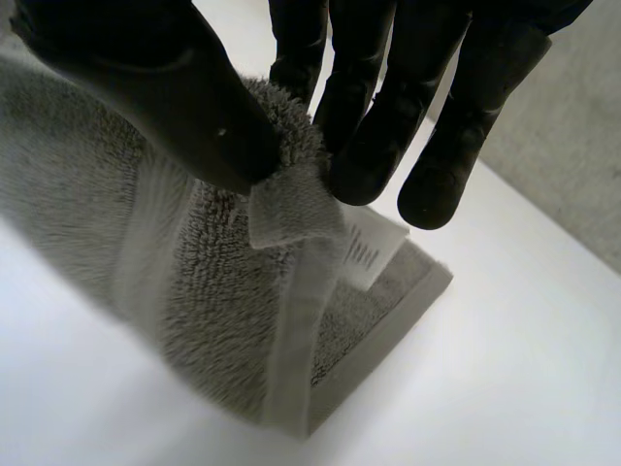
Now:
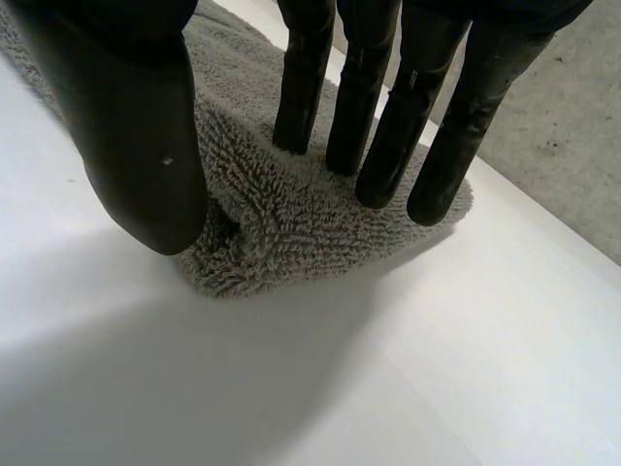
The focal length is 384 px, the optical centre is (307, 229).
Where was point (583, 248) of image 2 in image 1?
[508, 198]
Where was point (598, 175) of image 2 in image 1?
[527, 133]
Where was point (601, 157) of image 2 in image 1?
[529, 117]
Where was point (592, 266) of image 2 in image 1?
[507, 213]
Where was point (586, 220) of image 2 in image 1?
[518, 174]
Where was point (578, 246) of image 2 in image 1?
[503, 196]
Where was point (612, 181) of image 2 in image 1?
[538, 138]
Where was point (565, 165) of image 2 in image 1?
[500, 125]
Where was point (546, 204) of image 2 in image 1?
[486, 160]
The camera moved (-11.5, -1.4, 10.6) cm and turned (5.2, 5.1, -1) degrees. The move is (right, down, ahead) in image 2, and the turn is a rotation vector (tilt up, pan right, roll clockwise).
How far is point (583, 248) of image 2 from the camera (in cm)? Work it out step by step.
Match in image 1: (508, 198)
Lens distortion: small
With the camera's turn undone = (508, 198) rotated by (-5.2, -5.1, 1) degrees = (466, 237)
Parallax in x = 466 - 583 = -117 px
Pixels from centre = 466 - 307 = 159 px
Depth = (focal length · move right - pixels from centre · move ahead) / parallax = (384 · (-11.5) - 159 · 10.6) / (-117) = (-4416 - 1685.4) / (-117) = -6101.4 / (-117) = 52.1 cm
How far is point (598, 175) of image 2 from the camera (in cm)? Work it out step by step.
Match in image 1: (527, 133)
Lens distortion: small
With the camera's turn undone = (527, 133) rotated by (-5.2, -5.1, 1) degrees = (482, 176)
Parallax in x = 482 - 598 = -116 px
Pixels from centre = 482 - 307 = 175 px
Depth = (focal length · move right - pixels from centre · move ahead) / parallax = (384 · (-11.5) - 175 · 10.6) / (-116) = (-4416 - 1855) / (-116) = -6271 / (-116) = 54.1 cm
